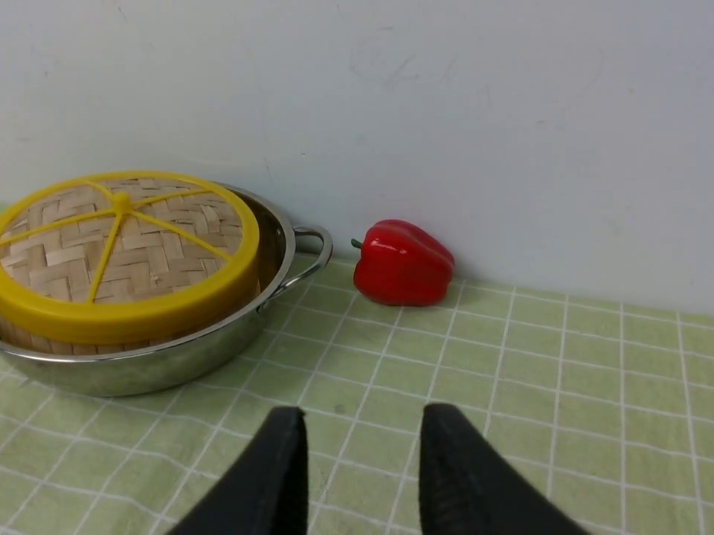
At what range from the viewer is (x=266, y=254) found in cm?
60.6

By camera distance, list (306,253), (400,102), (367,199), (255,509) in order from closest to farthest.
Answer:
(255,509) → (400,102) → (367,199) → (306,253)

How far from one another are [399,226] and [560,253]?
0.151 meters

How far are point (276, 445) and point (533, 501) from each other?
1.44 inches

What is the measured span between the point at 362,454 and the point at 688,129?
1.168 feet

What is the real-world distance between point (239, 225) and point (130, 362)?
164 millimetres

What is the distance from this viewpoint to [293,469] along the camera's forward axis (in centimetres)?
9.5

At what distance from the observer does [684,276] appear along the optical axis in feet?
1.997

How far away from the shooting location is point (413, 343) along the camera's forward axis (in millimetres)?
590

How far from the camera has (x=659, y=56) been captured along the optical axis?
0.515 metres

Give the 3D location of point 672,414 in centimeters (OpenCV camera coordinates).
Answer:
(24.0, 11.3, 52.1)

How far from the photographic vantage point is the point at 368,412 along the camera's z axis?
1.711 ft

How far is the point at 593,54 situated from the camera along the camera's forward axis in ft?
1.726

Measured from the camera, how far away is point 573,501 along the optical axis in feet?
1.493

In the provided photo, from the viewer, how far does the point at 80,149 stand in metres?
0.712

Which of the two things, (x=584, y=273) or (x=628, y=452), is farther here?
(x=584, y=273)

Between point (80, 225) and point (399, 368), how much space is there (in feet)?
0.943

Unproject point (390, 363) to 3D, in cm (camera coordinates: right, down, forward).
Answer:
(2.9, 8.1, 56.8)

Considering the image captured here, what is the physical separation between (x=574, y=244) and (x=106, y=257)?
0.405m

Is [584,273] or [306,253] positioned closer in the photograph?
[584,273]

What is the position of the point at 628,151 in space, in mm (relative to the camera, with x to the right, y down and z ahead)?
(222, -94, 561)

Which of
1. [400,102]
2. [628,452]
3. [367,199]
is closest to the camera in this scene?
[628,452]
